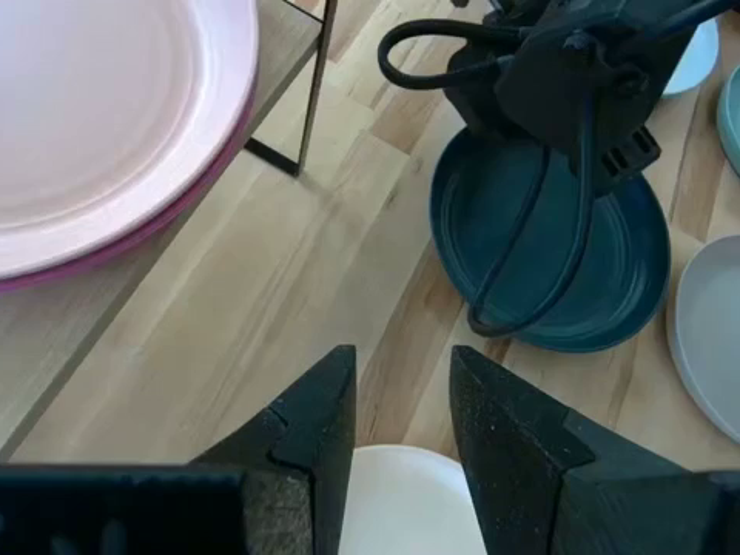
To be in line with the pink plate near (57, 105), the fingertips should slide 128 mm to the left.
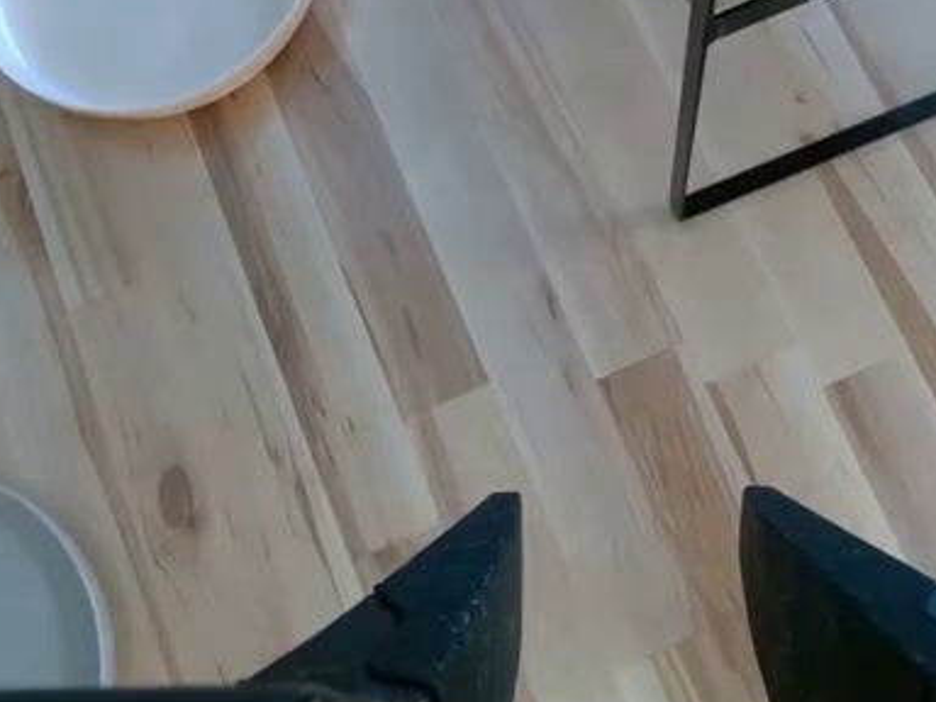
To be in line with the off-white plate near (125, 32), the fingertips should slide 236 mm to the left.
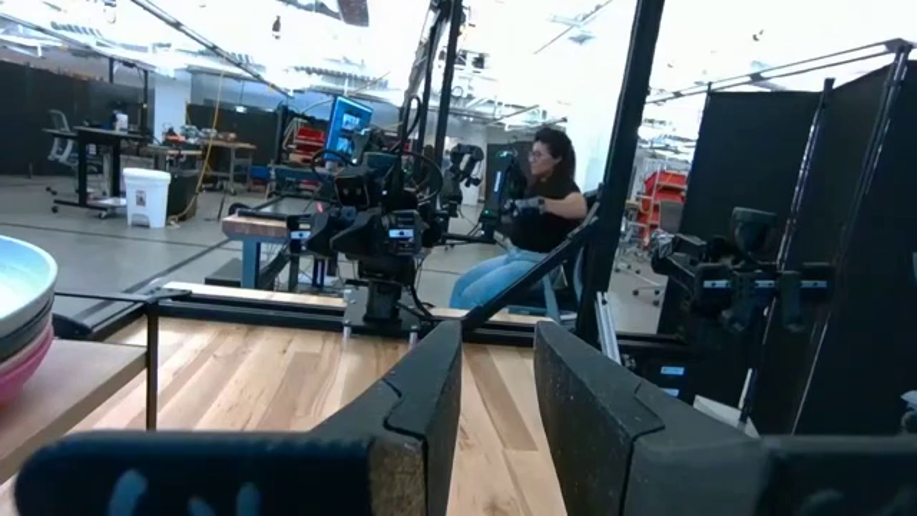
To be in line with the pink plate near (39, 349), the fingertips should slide 210 mm to the left.
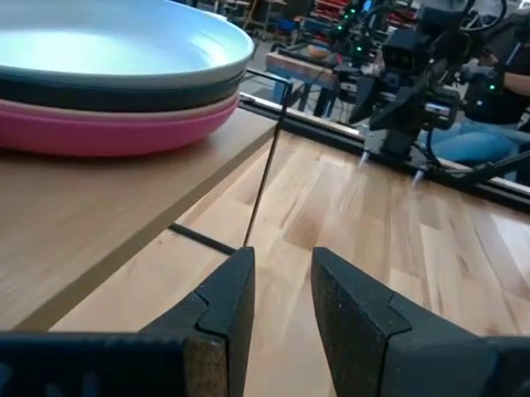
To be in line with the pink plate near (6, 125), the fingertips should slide 105 mm to the left.
